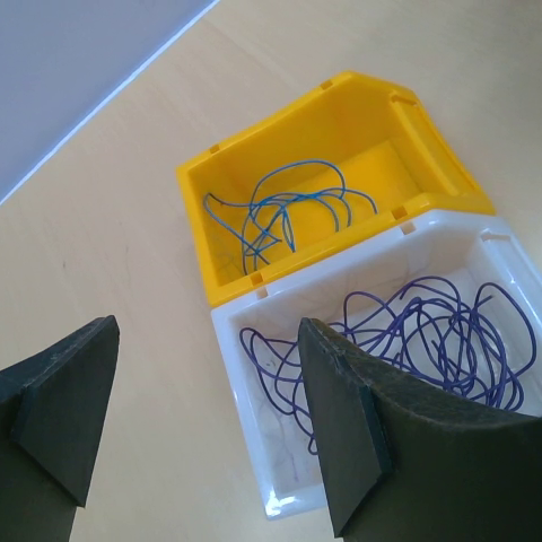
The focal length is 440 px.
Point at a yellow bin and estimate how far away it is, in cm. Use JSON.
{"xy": [365, 124], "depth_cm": 32.8}
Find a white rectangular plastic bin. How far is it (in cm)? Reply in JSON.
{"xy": [468, 248], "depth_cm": 26.4}
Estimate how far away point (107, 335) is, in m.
0.14
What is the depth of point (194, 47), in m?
0.49
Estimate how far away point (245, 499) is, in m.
0.30
